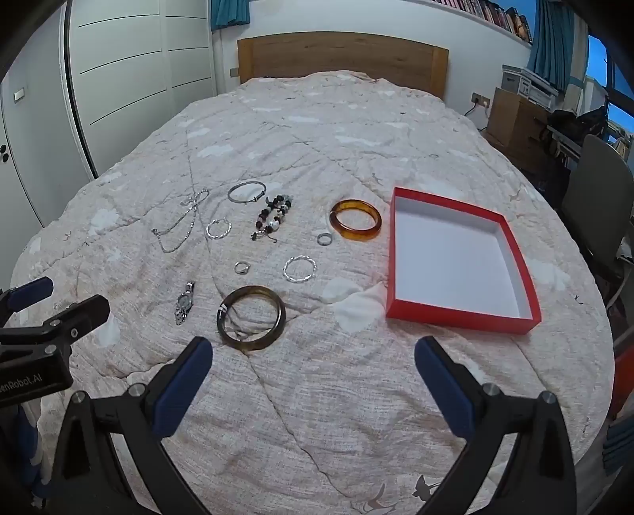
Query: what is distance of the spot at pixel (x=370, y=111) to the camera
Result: 33.2 in
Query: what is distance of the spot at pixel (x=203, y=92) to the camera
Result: 55.3 in
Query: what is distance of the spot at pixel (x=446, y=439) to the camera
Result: 6.2 in
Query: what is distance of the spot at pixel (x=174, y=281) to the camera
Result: 11.0 in
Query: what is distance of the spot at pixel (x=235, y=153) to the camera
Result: 20.1 in
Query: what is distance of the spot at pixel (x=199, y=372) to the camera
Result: 3.5 in
